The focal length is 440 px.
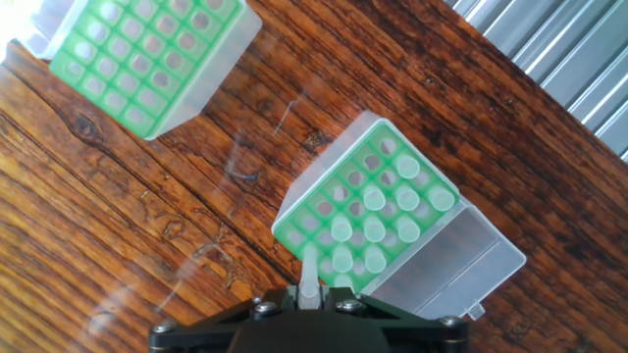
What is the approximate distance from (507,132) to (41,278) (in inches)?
20.98

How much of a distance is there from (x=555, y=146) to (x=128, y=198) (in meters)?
0.452

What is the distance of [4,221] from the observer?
0.486 m

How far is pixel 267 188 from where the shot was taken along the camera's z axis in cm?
47.3

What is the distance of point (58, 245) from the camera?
1.618 feet

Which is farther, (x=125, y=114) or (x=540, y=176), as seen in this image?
(x=540, y=176)

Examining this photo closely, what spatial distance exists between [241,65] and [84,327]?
355mm

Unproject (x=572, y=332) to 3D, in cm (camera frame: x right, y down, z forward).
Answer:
(29.1, 18.3, 50.6)

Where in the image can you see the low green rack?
(286,227)

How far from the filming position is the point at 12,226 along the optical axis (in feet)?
1.601

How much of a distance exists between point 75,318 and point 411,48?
47.8cm

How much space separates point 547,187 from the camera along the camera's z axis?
46.7 cm

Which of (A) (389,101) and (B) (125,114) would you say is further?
(A) (389,101)

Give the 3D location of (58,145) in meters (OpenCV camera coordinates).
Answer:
(-0.271, -0.028, 0.467)

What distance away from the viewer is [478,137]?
17.95 inches

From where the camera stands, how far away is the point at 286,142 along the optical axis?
18.16 inches

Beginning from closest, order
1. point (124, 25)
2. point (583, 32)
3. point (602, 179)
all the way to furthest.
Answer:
point (124, 25), point (583, 32), point (602, 179)

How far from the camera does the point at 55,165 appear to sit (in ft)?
1.548
